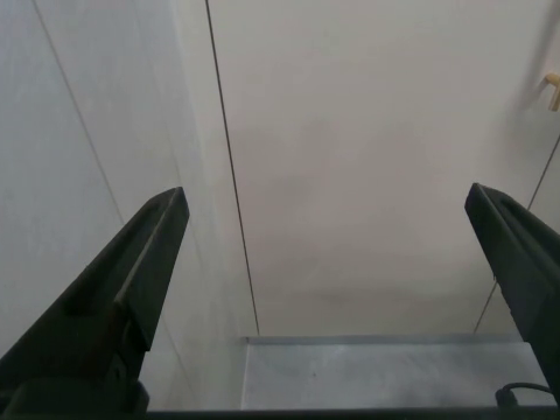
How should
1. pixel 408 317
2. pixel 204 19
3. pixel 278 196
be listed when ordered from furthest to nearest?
pixel 408 317
pixel 278 196
pixel 204 19

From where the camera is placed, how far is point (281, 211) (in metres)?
0.517

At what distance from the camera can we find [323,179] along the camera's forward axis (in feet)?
1.572

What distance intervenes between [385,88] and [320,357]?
0.561 metres

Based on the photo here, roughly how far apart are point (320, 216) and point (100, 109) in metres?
0.344

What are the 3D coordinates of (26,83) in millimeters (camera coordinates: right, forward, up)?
(-100, 155, 50)

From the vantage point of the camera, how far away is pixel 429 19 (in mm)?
354

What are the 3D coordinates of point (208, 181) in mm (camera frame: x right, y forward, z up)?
(-90, 490, 36)

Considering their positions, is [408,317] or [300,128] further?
[408,317]

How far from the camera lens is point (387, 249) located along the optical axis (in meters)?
0.547

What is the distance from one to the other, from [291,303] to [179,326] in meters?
0.294

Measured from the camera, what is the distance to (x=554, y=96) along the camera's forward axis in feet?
1.249

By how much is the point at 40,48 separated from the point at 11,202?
0.067m

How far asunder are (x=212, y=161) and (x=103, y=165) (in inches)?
10.42

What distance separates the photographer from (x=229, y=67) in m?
0.399

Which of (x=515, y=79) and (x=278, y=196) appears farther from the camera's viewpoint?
(x=278, y=196)

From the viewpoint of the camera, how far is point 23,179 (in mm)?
156

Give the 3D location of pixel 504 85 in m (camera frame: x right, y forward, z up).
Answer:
(0.238, 0.388, 0.132)

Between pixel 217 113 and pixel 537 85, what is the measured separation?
34.5cm

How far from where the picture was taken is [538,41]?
35.7 cm

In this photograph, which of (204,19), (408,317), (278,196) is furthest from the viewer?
(408,317)

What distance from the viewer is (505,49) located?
0.365 meters

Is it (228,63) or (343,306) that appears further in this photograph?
(343,306)
